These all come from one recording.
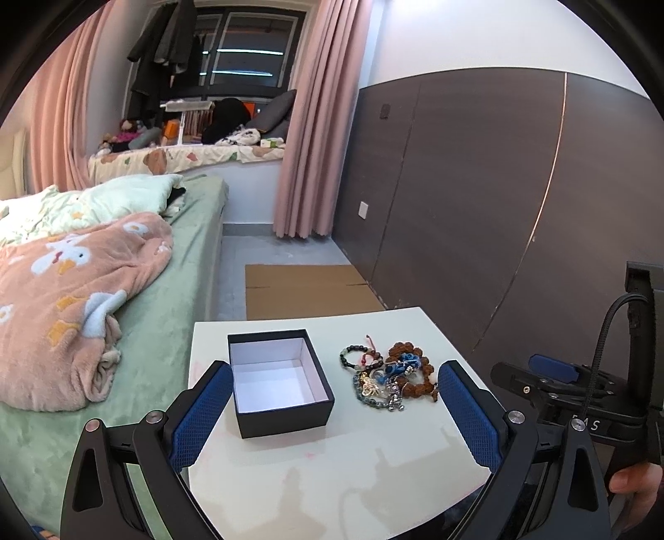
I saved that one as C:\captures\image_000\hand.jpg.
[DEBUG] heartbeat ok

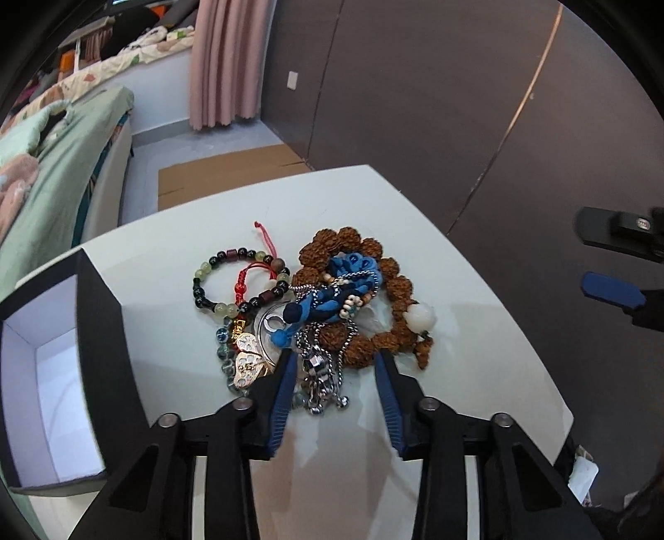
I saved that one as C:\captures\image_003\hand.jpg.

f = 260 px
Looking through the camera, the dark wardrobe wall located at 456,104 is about 0.415 m away.
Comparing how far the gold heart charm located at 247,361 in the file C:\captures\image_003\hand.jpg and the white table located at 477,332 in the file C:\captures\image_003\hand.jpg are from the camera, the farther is the white table.
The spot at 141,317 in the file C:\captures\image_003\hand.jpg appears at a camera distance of 0.130 m.
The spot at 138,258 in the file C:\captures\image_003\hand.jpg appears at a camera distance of 0.152 m.
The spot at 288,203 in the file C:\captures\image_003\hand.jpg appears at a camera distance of 0.213 m.
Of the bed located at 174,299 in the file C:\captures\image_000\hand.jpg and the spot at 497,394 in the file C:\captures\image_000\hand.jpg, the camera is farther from the spot at 497,394 in the file C:\captures\image_000\hand.jpg.
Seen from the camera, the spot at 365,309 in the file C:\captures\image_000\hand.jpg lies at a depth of 1.235 m.
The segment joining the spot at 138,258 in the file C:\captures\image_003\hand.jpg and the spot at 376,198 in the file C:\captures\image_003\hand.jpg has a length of 0.221 m.
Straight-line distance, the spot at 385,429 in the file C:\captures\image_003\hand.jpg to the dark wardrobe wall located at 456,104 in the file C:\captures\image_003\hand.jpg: 0.623 m.
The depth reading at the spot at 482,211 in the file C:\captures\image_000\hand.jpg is 0.697 m.
